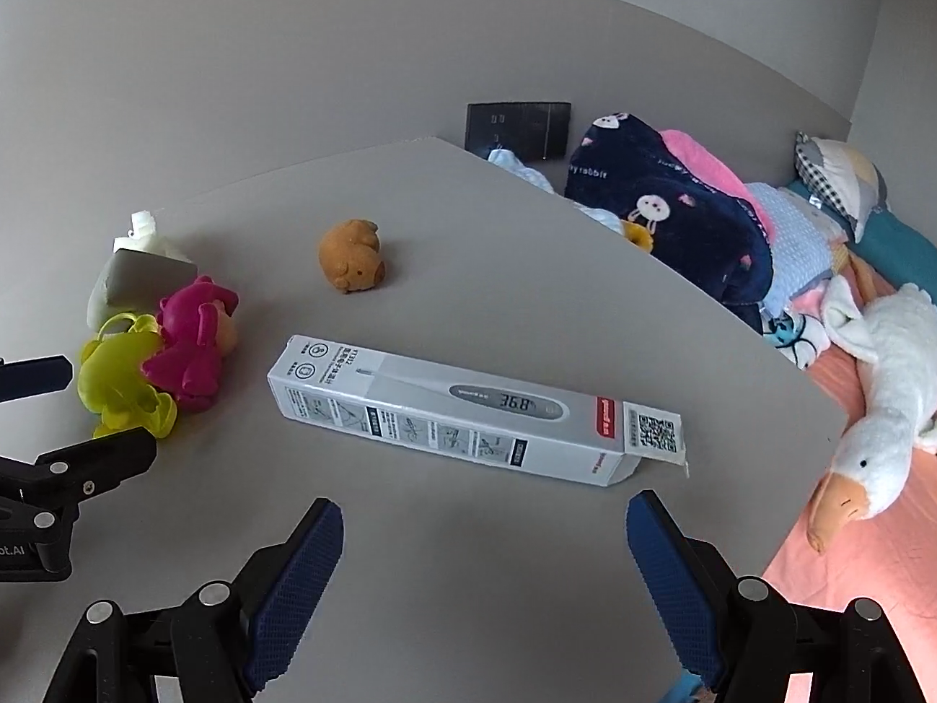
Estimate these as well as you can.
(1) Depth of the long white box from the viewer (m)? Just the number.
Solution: 0.155
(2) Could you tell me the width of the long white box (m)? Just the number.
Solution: 0.034
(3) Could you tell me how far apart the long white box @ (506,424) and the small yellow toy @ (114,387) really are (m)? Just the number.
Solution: 0.175
